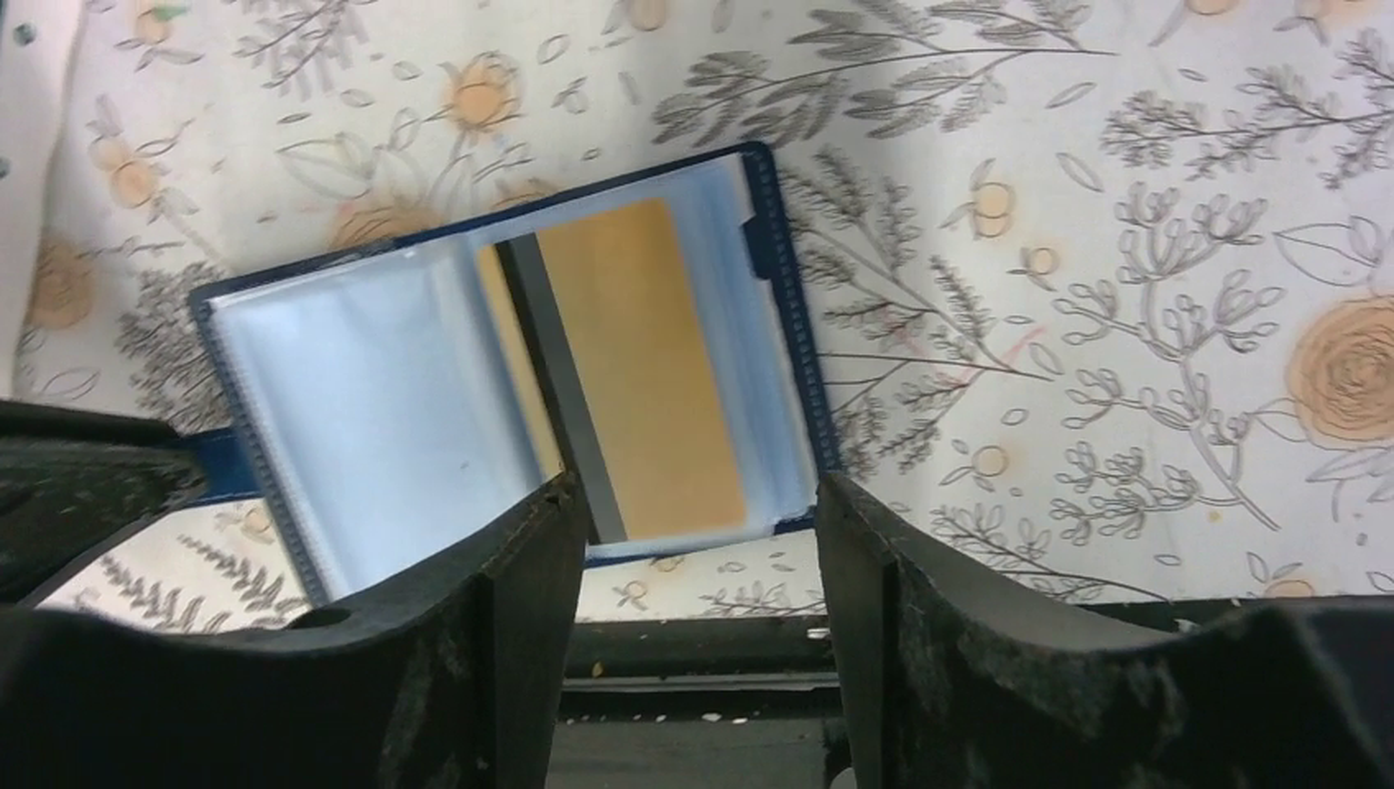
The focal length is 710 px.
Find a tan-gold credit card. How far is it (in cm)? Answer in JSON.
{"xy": [597, 324], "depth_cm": 18.5}
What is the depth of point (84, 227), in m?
0.200
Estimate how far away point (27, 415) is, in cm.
16.7
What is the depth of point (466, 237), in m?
0.183
